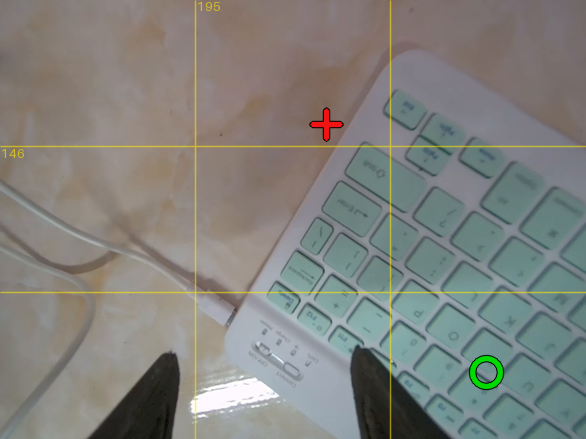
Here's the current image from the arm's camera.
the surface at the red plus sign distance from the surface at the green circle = 5 inches.
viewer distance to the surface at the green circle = 5 inches.
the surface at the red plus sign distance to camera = 5 inches.
